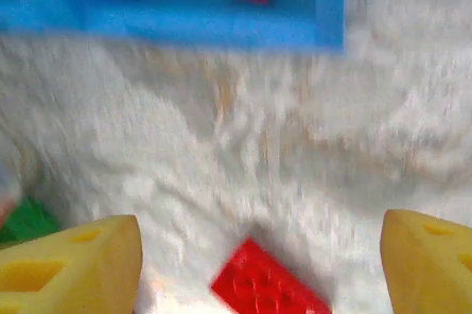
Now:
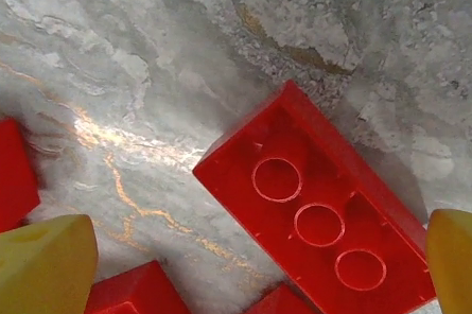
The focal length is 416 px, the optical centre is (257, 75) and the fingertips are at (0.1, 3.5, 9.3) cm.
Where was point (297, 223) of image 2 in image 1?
[257, 307]
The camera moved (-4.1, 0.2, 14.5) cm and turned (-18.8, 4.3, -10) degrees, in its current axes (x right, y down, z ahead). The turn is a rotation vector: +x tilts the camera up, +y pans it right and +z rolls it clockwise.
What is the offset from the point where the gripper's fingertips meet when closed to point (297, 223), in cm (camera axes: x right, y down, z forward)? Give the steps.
In image 1: (257, 307)
Lens distortion: small
Corrected for the turn = (257, 307) rotated by (18.8, -4.3, 10) degrees = (202, 147)
Parallax in x = 202 - 297 = -95 px
Pixels from centre = 202 - 257 = -55 px
Depth = (focal length * move right - pixels from centre * move ahead) / parallax = (416 * (-4.1) - (-55) * 14.5) / (-95) = (-1705.6 - (-797.5)) / (-95) = -908.1 / (-95) = 9.6 cm
Right of the camera = (x - centre x) * depth / focal length = (297 - 257) * 9.6 / 416 = 0.9 cm
Down from the camera = (y - centre y) * depth / focal length = (223 - 75) * 9.6 / 416 = 3.4 cm
From the fingertips = (right, down, depth) - fingertips = (0.9, 3.4, 9.6) - (0.1, 3.5, 9.3) = (0.8, -0.1, 0.3) cm
Is that point where the fingertips would close? yes
